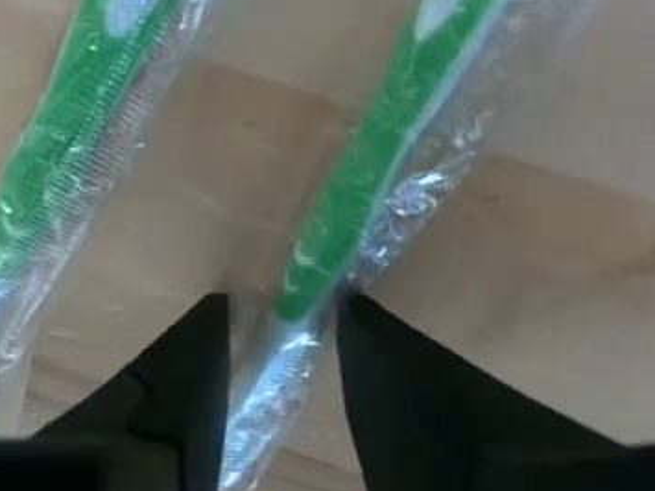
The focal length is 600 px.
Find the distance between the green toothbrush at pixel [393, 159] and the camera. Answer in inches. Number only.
3.8
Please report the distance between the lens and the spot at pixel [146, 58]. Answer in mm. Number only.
89
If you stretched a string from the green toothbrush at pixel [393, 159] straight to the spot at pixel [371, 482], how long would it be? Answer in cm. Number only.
4.8
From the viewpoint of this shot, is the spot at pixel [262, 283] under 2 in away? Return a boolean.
False
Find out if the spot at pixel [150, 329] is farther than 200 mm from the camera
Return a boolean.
False
